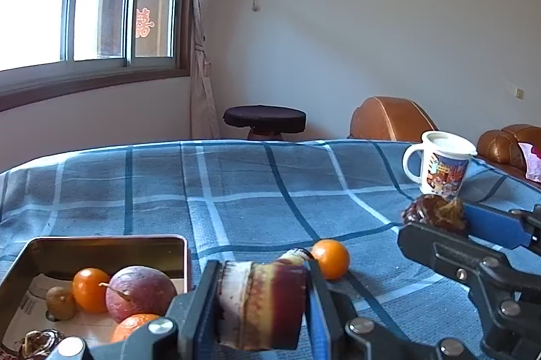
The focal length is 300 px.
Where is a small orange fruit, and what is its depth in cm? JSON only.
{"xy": [332, 256], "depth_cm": 26.2}
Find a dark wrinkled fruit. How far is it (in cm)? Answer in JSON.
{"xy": [428, 209], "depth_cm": 13.2}
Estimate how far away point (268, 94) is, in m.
2.516
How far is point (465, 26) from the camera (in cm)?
187.3
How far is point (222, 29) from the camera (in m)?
2.360
